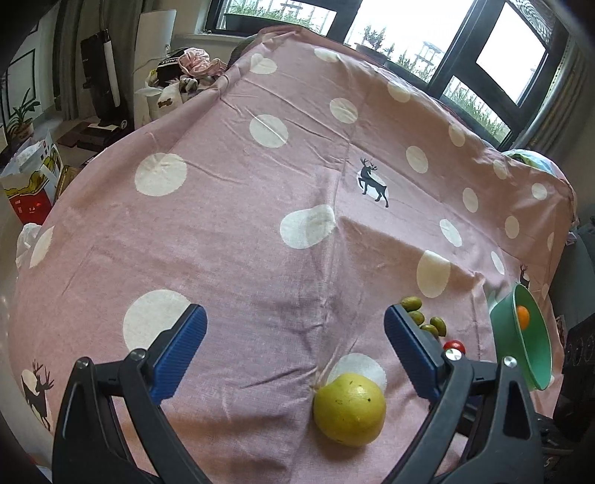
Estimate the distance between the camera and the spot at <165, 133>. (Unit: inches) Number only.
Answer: 9.2
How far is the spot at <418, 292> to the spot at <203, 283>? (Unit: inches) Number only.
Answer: 10.0
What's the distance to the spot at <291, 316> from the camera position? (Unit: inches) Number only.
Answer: 7.1
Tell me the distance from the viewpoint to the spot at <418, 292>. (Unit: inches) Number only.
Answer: 10.4
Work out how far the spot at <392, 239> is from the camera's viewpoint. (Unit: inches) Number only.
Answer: 10.5
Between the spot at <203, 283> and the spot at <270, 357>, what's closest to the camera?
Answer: spot at <270, 357>
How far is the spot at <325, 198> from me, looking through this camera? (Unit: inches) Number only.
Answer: 11.2
